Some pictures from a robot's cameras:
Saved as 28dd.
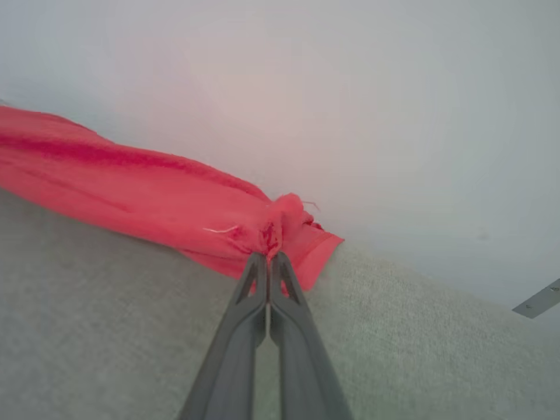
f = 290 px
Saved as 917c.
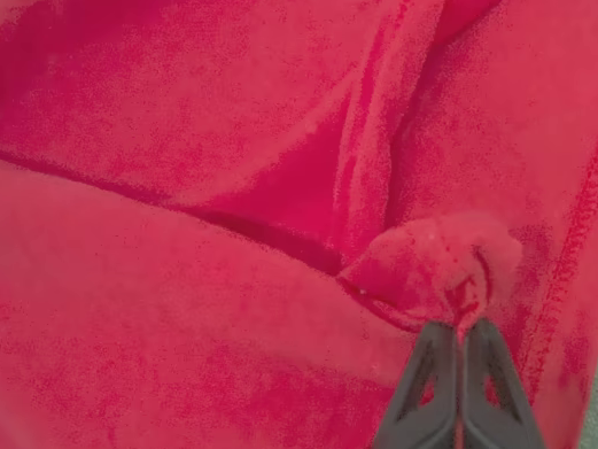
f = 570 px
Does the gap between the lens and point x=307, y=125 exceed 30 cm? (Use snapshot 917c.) nope
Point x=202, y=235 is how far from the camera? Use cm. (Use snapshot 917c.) The camera depth at point x=202, y=235 is 14.2 cm.
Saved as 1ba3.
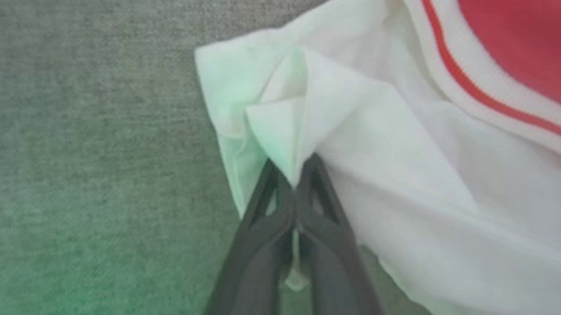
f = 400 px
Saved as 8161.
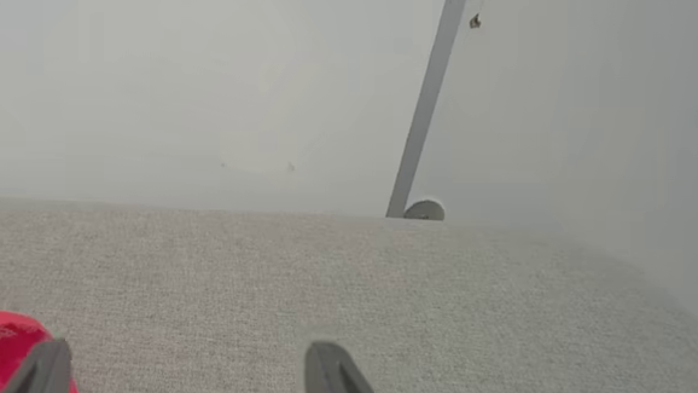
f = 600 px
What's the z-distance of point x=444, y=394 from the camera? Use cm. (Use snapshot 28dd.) Along the camera's viewing axis, point x=444, y=394 is 18.8 cm out.
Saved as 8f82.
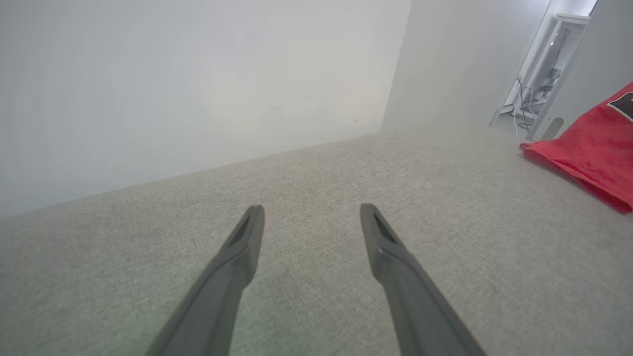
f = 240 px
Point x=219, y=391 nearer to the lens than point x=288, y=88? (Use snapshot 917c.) yep
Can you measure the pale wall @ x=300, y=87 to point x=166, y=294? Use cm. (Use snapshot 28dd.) The direct distance between the pale wall @ x=300, y=87 and point x=166, y=294 works out to 26.3 cm.
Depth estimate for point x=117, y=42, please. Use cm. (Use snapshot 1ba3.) The depth of point x=117, y=42 is 8.7 cm.
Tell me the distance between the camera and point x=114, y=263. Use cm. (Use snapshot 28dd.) Measured from the camera, point x=114, y=263 is 20.3 cm away.
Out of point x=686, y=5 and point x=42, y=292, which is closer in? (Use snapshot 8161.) Of point x=686, y=5 and point x=42, y=292, the one in front from the camera's view is point x=42, y=292.
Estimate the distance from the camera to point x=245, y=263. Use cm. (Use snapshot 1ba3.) Measured from the camera, point x=245, y=263 is 6.9 cm away.
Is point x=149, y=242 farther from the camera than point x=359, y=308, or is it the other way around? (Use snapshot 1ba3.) Measured from the camera, the farther of point x=149, y=242 and point x=359, y=308 is point x=149, y=242.
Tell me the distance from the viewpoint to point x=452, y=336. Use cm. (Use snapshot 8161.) Along the camera's viewing axis, point x=452, y=336 is 31.4 cm out.
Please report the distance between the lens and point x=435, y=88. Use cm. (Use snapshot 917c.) The distance from the camera to point x=435, y=88 is 15.2 cm.
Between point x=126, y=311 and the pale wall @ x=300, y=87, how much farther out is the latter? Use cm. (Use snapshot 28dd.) Compared with point x=126, y=311, the pale wall @ x=300, y=87 is farther from the lens by 15.2 cm.
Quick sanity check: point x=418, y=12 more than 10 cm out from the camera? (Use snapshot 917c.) yep
